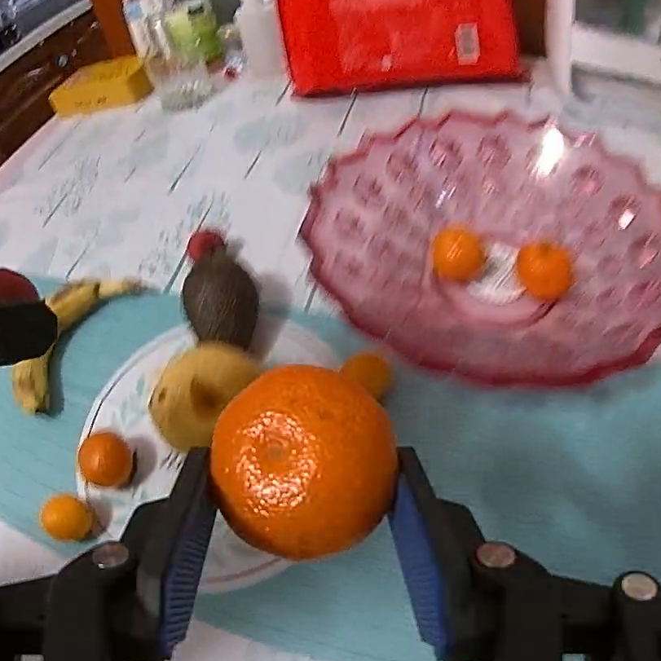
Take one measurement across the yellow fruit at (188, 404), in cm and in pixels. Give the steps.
Physical size ≈ 6.8 cm
Edge pixels: (164, 438), (230, 346)
Size in the image = √((230 − 164)² + (438 − 346)²) = 113 px
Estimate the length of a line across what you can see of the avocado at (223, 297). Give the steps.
Physical size ≈ 5.6 cm
Edge pixels: (181, 289), (258, 304)
Size in the image = √((258 − 181)² + (304 − 289)²) = 78 px
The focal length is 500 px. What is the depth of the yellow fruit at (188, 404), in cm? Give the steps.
Distance from the camera = focal length × physical size ÷ size in the image = 500 × 6.8 ÷ 113 = 30.1 cm
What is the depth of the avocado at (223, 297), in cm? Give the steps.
Distance from the camera = focal length × physical size ÷ size in the image = 500 × 5.6 ÷ 78 = 35.9 cm
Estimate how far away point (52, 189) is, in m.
0.58
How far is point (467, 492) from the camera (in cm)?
27.0
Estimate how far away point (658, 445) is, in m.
0.25
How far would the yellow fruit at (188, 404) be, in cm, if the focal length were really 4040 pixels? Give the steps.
Distance from the camera = focal length × physical size ÷ size in the image = 4040 × 6.8 ÷ 113 = 243.1 cm
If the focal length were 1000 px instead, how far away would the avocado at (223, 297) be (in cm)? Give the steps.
Distance from the camera = focal length × physical size ÷ size in the image = 1000 × 5.6 ÷ 78 = 71.8 cm
